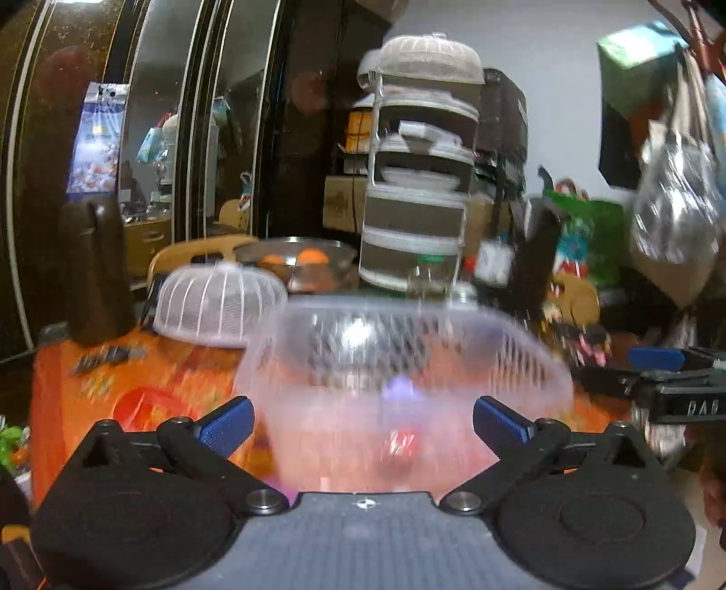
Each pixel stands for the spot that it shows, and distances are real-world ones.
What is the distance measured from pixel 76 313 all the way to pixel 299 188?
3.517 feet

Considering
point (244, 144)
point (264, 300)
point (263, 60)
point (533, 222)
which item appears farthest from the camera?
point (244, 144)

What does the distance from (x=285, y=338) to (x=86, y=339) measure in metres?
0.42

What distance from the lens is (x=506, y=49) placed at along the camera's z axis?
1.02 m

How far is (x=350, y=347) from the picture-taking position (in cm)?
39.9

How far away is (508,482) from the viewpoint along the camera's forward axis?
0.212ft

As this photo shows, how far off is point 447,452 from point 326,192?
132.6 cm

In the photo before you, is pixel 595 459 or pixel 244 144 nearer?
pixel 595 459

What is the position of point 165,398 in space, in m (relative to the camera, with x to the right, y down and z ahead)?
(-0.258, 0.102, 0.383)

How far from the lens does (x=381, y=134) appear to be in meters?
0.62

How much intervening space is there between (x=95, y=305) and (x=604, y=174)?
1.28 m

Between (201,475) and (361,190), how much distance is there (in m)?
1.34

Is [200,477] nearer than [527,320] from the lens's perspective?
Yes

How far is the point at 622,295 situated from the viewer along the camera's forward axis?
33.30 inches

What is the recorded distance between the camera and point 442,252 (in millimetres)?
680

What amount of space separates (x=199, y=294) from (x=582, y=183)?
1.36m

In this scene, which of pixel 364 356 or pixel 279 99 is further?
pixel 279 99

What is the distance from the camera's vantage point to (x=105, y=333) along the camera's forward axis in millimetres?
479

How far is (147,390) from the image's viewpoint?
39.0cm

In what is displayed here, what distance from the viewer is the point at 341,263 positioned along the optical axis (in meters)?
0.79

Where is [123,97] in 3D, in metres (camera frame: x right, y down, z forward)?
(-0.718, -0.671, 0.650)

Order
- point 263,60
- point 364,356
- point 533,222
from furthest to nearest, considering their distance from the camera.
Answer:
point 263,60
point 533,222
point 364,356

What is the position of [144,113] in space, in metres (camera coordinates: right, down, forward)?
(-1.602, -1.533, 1.751)
